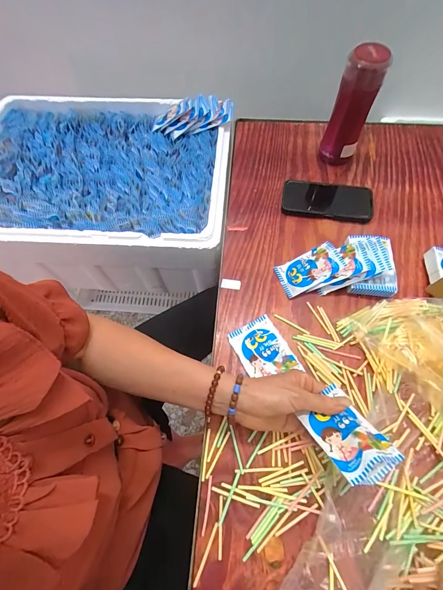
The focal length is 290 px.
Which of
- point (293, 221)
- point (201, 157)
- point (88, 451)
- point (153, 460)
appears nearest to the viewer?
point (88, 451)

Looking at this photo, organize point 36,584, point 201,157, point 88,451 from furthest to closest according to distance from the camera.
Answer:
1. point 201,157
2. point 88,451
3. point 36,584

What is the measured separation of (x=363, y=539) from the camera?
13.25 inches

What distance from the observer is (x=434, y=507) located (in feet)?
1.121

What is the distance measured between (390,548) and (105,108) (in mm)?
953

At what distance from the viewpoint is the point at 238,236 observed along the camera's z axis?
538 millimetres

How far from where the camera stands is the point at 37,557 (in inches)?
7.08

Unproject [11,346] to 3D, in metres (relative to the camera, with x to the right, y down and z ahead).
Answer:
(-0.147, 0.036, 0.200)

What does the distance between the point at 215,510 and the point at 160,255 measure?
411mm

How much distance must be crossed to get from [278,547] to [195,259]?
1.455 ft

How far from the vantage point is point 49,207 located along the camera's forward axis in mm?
590

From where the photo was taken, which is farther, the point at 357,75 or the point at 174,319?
the point at 174,319

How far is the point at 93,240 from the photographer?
0.534 metres

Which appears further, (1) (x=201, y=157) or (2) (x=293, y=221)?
(1) (x=201, y=157)

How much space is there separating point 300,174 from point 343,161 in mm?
92

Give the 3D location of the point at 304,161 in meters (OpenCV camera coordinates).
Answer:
(0.177, -0.286, 0.610)

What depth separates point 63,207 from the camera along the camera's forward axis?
1.944ft

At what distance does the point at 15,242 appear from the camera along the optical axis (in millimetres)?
538

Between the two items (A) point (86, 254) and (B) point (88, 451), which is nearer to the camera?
(B) point (88, 451)

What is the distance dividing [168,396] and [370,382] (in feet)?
0.928

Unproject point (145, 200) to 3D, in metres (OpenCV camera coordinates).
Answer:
(-0.166, -0.205, 0.621)

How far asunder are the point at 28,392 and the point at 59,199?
527mm

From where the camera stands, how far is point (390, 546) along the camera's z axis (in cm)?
32.9
